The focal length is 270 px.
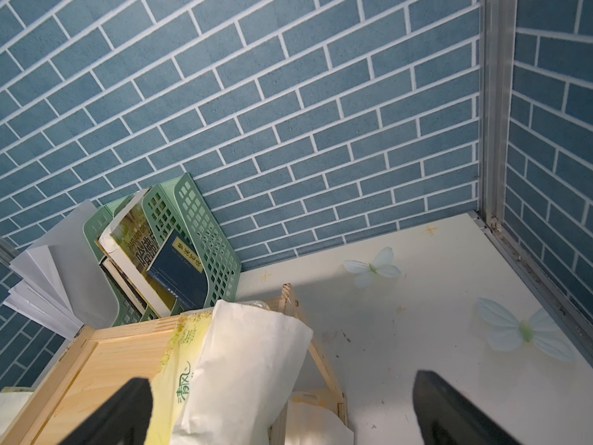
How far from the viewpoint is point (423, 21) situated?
0.451 m

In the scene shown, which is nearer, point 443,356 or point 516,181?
point 443,356

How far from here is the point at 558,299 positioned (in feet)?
1.528

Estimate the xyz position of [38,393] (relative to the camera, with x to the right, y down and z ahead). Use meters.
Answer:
(-0.291, 0.179, 0.281)

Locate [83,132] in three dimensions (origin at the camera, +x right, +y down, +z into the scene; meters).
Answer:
(-0.441, -0.174, 0.535)

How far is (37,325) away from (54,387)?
656 millimetres

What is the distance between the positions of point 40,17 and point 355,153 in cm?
59.1

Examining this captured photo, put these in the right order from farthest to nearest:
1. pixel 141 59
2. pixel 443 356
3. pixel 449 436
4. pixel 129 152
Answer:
pixel 129 152, pixel 141 59, pixel 443 356, pixel 449 436

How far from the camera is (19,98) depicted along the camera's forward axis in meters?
0.496

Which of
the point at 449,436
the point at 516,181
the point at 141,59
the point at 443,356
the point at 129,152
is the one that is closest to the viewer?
the point at 449,436

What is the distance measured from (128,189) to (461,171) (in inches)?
28.51

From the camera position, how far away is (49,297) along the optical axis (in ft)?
1.579

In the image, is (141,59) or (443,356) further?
(141,59)

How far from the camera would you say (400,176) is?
59.3 centimetres

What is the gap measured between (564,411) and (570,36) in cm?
40.7

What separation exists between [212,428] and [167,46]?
0.524 meters

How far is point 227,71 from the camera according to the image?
48.1 cm

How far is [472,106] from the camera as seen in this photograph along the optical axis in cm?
52.0

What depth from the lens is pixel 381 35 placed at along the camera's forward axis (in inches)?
18.08

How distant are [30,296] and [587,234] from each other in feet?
2.937

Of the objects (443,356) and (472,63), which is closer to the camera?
(443,356)

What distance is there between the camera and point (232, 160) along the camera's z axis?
0.572 meters

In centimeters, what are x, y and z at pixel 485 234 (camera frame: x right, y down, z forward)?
(36.0, 2.1, 55.6)
